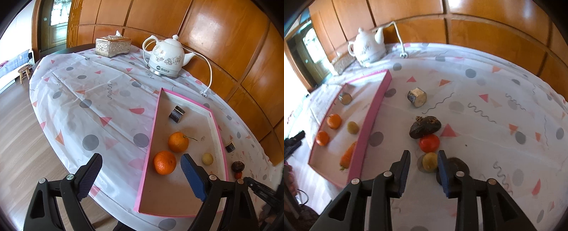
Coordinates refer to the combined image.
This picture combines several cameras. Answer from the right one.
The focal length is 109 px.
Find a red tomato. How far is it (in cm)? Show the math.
Pixel: (429, 143)
Edge pixels: (420, 149), (439, 139)
Span in the image = √((439 − 420)² + (149 − 139)²) = 21 px
Actual span ≈ 3.2 cm
Distance from the camera = focal length × actual span ÷ span in the image = 109 × 3.2 ÷ 21 = 16.6 cm
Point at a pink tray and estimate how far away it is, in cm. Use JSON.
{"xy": [372, 113], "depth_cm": 20.5}
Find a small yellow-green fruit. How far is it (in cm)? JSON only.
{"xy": [429, 161], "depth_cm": 14.5}
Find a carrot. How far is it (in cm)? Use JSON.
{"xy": [346, 156], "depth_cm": 16.0}
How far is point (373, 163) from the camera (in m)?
0.168
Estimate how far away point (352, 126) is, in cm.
19.0
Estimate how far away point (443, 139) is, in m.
0.180
